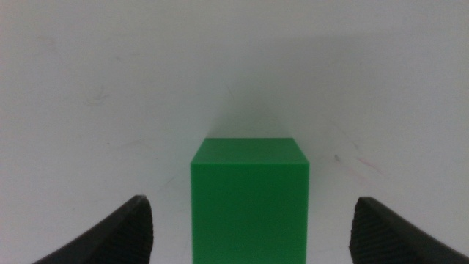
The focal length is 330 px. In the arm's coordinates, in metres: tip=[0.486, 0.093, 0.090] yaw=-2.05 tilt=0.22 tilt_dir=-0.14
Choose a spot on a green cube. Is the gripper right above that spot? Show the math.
Green cube: at (249, 198)
Spot straight below the gripper: (254, 197)
Gap right in the image ≈ -0.002 m
Gap up in the image ≈ 0.000 m
Image right, in the arm's axes = (cos(yaw), sin(yaw)) = (cos(-2.05), sin(-2.05)) = (-0.461, -0.887)
Image up, in the arm's axes = (-sin(yaw), cos(yaw)) = (0.887, -0.461)
Move = gap right × image right + gap up × image up = -0.002 × (-0.461, -0.887) + 0.000 × (0.887, -0.461) = (0.001, 0.002) m
New position = tip + move = (0.486, 0.093) + (0.001, 0.002) = (0.487, 0.095) m
Distance to move = √(0.001² + 0.002²) = 0.002 m
Lined up (within 0.02 m)? 0.002 < 0.02, so yes
